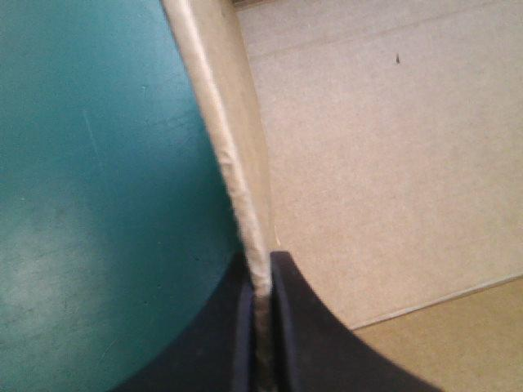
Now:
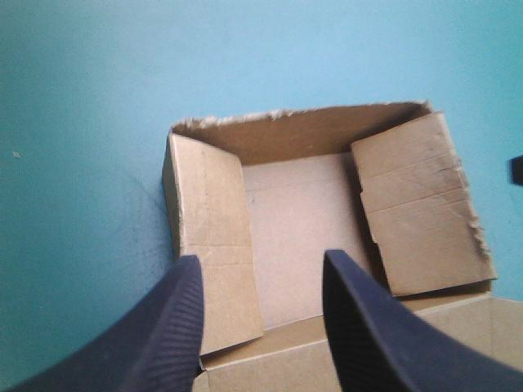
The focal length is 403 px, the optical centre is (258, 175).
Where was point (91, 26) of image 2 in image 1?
out of view
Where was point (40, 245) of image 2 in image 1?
[12, 113]
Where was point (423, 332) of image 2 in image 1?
on the gripper
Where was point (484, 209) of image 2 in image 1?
out of view
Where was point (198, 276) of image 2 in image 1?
on the gripper
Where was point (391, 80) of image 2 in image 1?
out of view
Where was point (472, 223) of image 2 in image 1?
out of view
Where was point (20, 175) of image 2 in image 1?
out of view
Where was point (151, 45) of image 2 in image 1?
out of view
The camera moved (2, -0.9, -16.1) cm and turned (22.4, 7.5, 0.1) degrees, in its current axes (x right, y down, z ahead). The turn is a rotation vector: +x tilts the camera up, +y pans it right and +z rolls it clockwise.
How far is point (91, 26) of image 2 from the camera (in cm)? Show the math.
Match in image 1: out of view, so can't triangulate
Estimated depth ≈ 48.0 cm
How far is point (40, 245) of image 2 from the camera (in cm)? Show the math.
Match in image 1: (12, 113)
Lens distortion: small
Corrected for the turn = (12, 113) rotated by (-22.4, -7.5, -0.1) degrees = (-73, 275)
Disparity in x = -73 - 40 = -113 px
Pixels from centre = -73 - 258 = -331 px
Depth = (focal length · move right - pixels from centre · move ahead) / disparity = (403 · 2 - (-331) · (-16.1)) / (-113) = (806 - 5329.1) / (-113) = -4523.1 / (-113) = 40.0 cm
